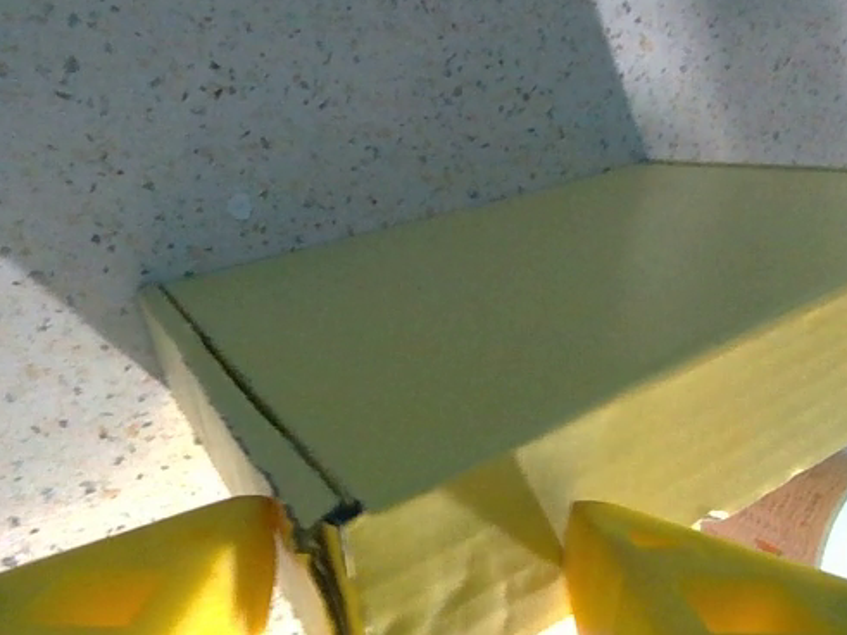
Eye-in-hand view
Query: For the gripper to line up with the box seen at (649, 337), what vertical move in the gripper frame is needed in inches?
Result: 0.6 up
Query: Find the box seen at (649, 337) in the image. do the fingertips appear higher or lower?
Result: lower
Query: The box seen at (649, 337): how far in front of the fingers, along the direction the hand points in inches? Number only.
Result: 1.1
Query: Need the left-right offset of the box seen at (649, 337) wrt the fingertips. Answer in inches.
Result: 1.5 to the right
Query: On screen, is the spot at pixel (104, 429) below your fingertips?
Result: no
